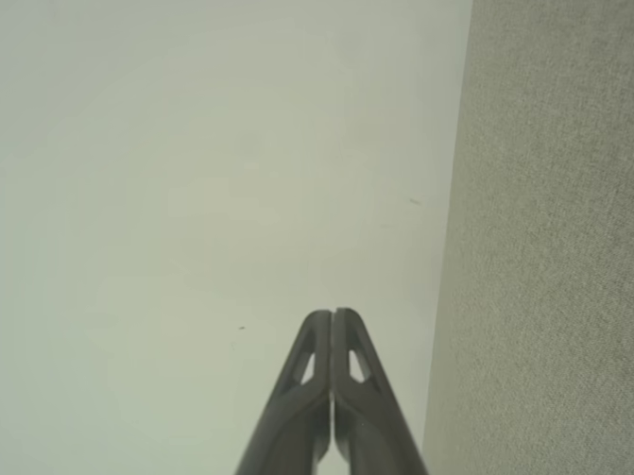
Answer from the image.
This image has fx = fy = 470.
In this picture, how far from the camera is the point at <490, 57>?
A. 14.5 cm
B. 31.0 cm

B

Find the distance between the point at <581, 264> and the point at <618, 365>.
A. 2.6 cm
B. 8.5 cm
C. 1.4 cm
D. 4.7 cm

D

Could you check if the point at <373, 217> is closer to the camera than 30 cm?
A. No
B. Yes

A

